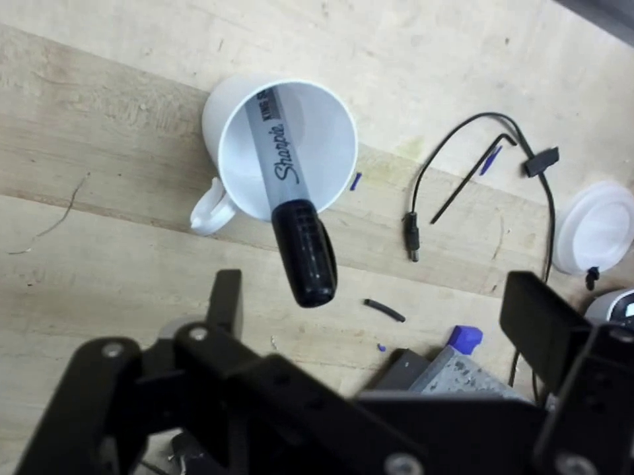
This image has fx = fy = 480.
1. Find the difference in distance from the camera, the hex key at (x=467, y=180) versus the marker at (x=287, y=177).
14.6 centimeters
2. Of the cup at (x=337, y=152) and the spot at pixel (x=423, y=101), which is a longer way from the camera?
The spot at pixel (x=423, y=101)
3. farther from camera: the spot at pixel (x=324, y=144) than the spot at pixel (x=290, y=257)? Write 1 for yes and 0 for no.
1
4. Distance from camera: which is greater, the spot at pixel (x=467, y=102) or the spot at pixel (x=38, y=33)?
The spot at pixel (x=467, y=102)
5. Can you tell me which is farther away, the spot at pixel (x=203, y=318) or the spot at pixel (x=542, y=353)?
The spot at pixel (x=203, y=318)
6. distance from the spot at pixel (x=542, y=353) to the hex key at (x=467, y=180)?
26.4 centimeters
